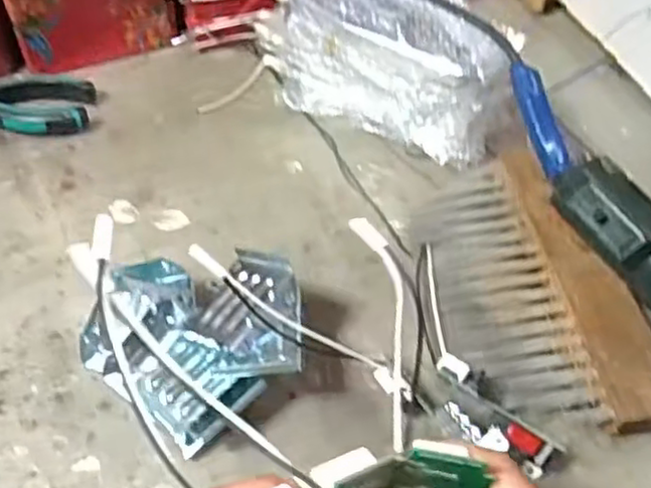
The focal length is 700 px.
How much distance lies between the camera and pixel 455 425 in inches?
13.98

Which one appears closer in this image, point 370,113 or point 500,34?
point 500,34

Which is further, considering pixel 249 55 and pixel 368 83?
pixel 249 55

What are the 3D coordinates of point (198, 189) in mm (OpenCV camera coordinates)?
(-89, -38, 487)

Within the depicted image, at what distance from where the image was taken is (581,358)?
0.391 metres

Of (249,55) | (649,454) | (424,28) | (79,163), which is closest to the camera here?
(649,454)

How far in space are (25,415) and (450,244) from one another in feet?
0.893

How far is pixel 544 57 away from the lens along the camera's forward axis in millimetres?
615

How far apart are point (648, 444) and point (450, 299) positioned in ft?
0.415

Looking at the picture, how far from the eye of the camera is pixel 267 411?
1.264ft

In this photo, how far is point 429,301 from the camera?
411 millimetres

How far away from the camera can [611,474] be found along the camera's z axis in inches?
14.56

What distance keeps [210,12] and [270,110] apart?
0.092 meters

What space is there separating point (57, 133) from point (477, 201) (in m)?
0.306

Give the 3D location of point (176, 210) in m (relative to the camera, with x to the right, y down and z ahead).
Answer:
(-0.101, -0.023, 0.468)

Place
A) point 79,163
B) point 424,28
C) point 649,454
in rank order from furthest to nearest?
1. point 79,163
2. point 424,28
3. point 649,454

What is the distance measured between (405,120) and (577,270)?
14.9 cm

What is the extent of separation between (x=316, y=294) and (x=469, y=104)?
153 mm

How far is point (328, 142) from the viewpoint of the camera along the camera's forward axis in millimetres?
517

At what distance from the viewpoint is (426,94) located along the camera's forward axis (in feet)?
1.521

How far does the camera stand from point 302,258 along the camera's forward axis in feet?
1.487

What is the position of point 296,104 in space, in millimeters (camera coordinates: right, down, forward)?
(-23, -104, 536)
